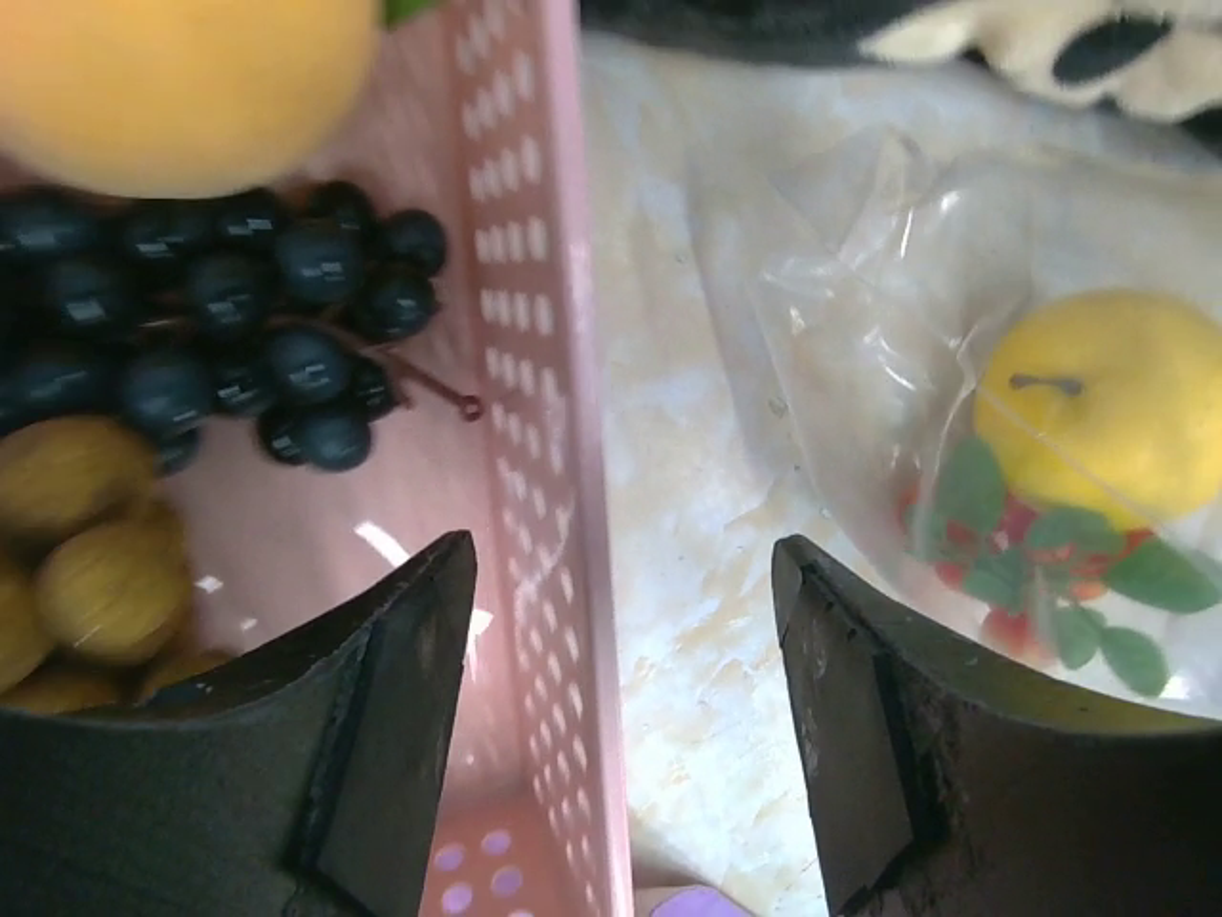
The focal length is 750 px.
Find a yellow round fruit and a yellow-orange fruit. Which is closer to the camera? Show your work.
Yellow round fruit: at (1096, 409), depth ≈ 23.5 cm
Yellow-orange fruit: at (69, 469), depth ≈ 13.8 cm
Comparison: 13.8 < 23.5
Closer: yellow-orange fruit
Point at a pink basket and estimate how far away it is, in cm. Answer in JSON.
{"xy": [464, 132], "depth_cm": 19.2}
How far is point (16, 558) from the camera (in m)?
0.134
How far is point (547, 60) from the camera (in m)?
0.129
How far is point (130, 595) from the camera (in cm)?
13.5
